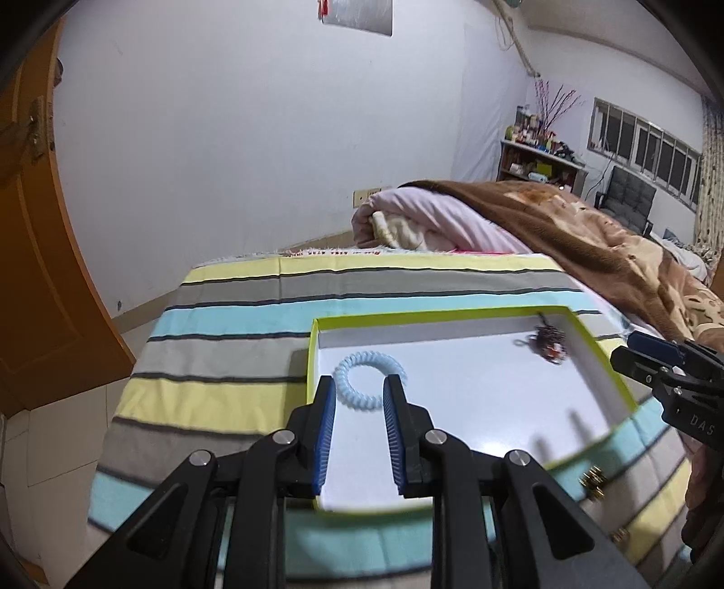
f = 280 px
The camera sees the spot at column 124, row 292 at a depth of 88.4 cm.
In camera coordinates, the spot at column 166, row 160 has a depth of 73.9 cm.
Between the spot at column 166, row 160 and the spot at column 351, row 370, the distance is 106.7 cm.
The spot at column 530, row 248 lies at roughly 53.0 cm from the camera.
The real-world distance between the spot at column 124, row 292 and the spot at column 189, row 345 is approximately 107.0 cm.
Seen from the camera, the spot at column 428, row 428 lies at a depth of 8.3 cm.
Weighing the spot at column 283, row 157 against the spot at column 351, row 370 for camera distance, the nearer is the spot at column 351, row 370.
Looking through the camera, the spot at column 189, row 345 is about 23.5 cm away.
